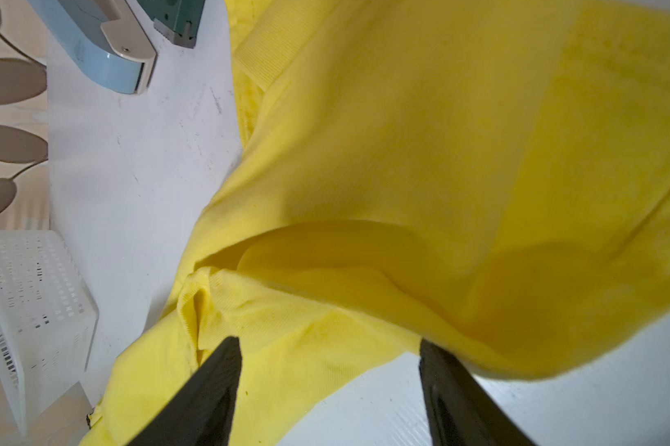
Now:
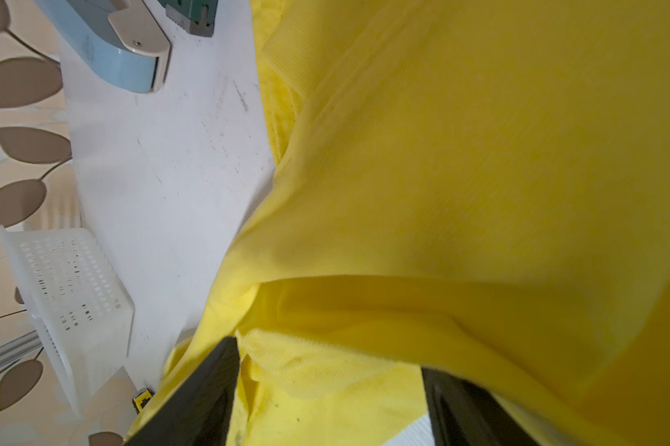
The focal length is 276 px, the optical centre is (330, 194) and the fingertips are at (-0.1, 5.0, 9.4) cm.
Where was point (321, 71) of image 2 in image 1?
[280, 69]
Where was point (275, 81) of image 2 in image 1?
[246, 82]
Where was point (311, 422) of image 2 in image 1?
[259, 391]
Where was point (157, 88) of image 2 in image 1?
[141, 91]
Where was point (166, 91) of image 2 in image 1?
[148, 95]
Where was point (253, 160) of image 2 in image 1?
[224, 157]
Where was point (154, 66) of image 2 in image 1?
[139, 71]
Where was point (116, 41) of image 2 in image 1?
[106, 47]
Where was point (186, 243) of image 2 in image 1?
[157, 240]
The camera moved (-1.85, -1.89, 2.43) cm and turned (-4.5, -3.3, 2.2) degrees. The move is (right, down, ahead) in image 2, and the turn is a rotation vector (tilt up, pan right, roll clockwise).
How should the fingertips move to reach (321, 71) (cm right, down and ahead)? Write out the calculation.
Match in image 1: (280, 69)
Lens distortion: small
Corrected for the turn = (280, 69) rotated by (4.5, 3.3, -2.2) degrees = (289, 45)
Shift in x = 289 - 321 = -32 px
Pixels from centre = 289 - 330 = -41 px
Depth = (focal length * move right - pixels from centre * move ahead) / shift = (276 * (-1.85) - (-41) * 2.43) / (-32) = (-510.6 - (-99.63)) / (-32) = -410.97 / (-32) = 12.8 cm
Right of the camera: about -0.4 cm
Down from the camera: about -5.4 cm
From the fingertips = (right, down, depth) - fingertips = (-0.4, -5.4, 12.8) - (-0.1, 5.0, 9.4) = (-0.3, -10.4, 3.4) cm
Between the fingers? no
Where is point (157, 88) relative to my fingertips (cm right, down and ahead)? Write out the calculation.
Match in image 1: (141, 91)
Lens distortion: small, but non-square pixels can throw off triangulation
Depth by eye: about 23.6 cm
Right of the camera: about -14.9 cm
Down from the camera: about -8.5 cm
From the fingertips = (right, down, depth) - fingertips = (-14.9, -8.5, 23.6) - (-0.1, 5.0, 9.4) = (-14.8, -13.5, 14.2) cm
Between the fingers? no
